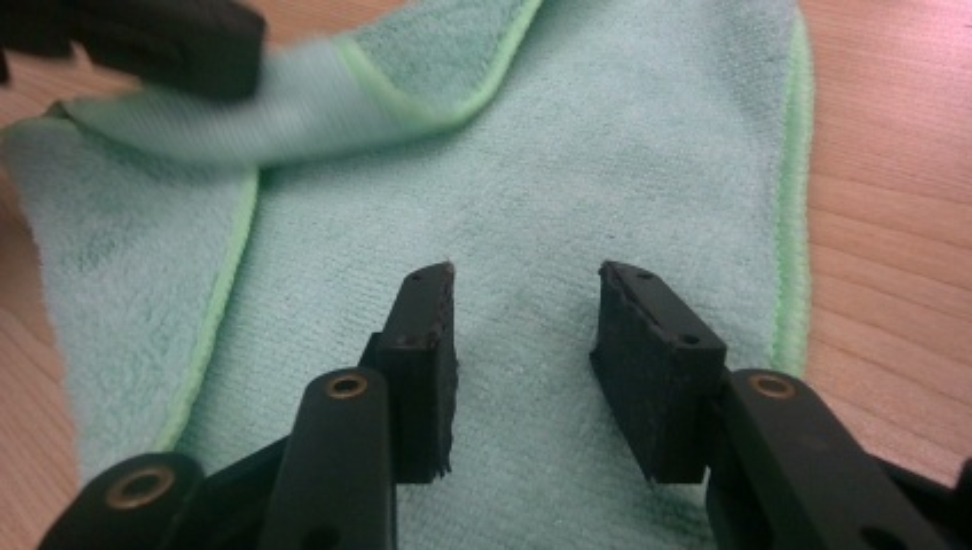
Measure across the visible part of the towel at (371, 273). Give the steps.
Actual span ~ 20.2 cm
Opposite edges: (42, 273), (805, 273)
Span in the image = 805 - 42 = 763 px
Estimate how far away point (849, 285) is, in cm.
11.0
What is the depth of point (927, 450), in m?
0.091
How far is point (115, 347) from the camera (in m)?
0.119
